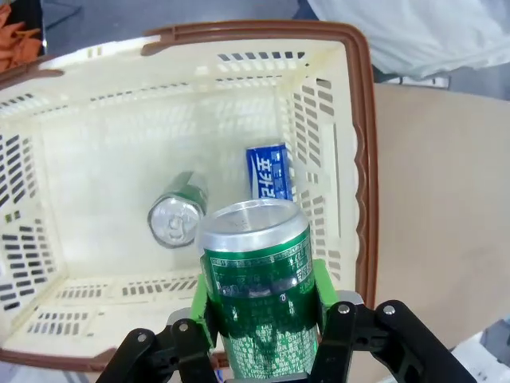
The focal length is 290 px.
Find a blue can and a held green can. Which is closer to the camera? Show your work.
Blue can: at (268, 170), depth: about 34.1 cm
Held green can: at (260, 295), depth: about 10.8 cm
Compare the depths: 10.8 < 34.1
Answer: held green can
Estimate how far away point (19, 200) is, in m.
0.280
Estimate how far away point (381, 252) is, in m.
0.451
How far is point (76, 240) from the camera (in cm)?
36.6
